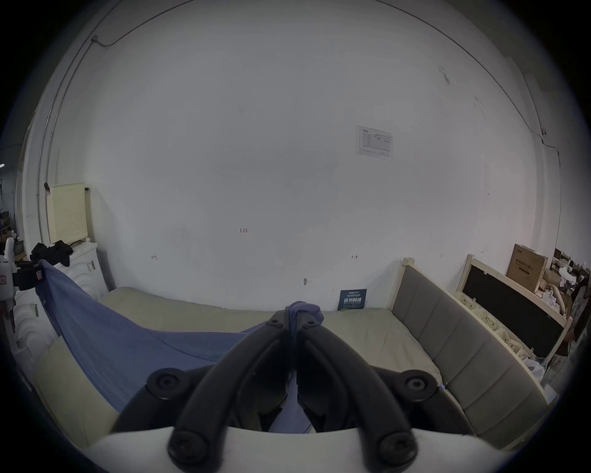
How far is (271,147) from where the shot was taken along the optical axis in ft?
2.543

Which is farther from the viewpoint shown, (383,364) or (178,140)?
(178,140)

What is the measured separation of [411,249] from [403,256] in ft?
0.236

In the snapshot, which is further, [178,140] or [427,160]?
[427,160]

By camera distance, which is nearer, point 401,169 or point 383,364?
point 383,364

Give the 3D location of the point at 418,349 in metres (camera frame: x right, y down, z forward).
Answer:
(0.578, 0.529, 0.575)

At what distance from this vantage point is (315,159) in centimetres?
80.1

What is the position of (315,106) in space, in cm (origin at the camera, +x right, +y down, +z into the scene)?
(10.0, -66.2, 72.5)

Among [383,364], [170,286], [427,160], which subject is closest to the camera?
[383,364]

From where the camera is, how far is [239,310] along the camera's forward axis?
93.9 cm

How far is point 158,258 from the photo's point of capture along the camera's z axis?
0.886 metres

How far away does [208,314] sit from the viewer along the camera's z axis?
856mm

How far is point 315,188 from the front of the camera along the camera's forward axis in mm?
838

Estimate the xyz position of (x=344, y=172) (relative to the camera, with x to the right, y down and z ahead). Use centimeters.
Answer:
(24.5, -32.4, 82.4)

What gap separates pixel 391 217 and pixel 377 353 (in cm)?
71.9

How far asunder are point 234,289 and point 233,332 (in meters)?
0.268

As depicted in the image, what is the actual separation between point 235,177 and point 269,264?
1.585 ft

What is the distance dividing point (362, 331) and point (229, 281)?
30.71 inches

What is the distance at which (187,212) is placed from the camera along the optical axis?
2.727 ft

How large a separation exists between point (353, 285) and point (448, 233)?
81.9cm

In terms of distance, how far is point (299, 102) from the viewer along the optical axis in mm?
716

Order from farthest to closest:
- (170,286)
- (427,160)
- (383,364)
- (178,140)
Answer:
(170,286), (427,160), (178,140), (383,364)

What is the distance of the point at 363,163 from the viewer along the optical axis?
814 millimetres
